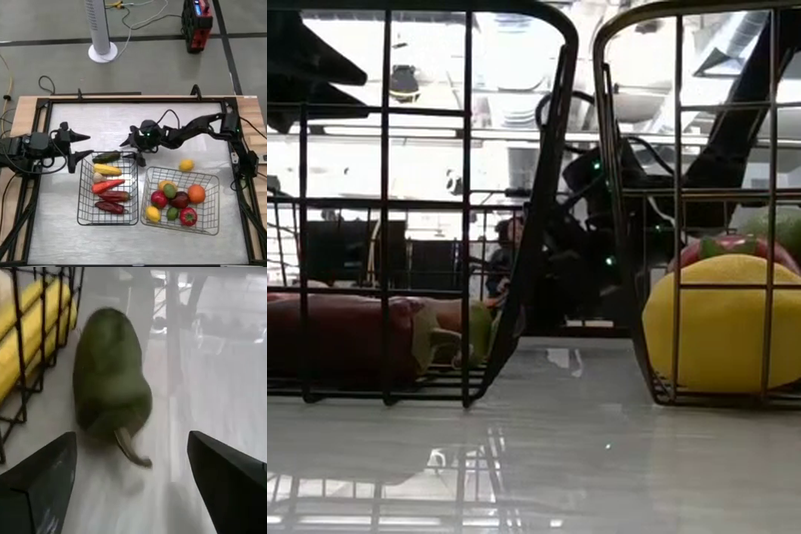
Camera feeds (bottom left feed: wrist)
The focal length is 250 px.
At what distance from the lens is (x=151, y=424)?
6.33 inches

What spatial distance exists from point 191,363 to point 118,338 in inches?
3.29

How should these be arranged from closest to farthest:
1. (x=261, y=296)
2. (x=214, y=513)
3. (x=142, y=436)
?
(x=214, y=513) < (x=142, y=436) < (x=261, y=296)

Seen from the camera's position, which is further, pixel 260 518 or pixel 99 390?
pixel 99 390

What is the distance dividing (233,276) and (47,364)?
1.035ft

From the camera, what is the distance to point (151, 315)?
25.9cm

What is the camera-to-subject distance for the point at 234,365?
0.216 meters

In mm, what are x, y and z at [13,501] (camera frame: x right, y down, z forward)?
(-26, 22, 50)

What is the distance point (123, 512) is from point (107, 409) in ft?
0.169

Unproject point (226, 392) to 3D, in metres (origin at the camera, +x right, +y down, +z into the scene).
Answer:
(0.069, -0.006, 0.191)

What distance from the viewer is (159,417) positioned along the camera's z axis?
16.5 cm

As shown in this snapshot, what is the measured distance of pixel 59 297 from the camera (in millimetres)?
157

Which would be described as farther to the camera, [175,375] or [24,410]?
[175,375]

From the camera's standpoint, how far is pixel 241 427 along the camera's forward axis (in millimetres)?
168

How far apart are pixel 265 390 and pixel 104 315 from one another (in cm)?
13.4

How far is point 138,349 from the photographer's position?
0.507 ft

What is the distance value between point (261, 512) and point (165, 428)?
0.095 metres

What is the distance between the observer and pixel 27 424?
14.5cm

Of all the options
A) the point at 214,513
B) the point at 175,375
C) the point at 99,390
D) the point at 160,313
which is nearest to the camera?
the point at 214,513

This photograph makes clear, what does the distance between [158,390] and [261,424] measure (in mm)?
72

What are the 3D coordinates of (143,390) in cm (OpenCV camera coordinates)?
(0.5, -0.5, 12.8)

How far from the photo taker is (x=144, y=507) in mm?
124

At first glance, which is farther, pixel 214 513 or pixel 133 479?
pixel 133 479
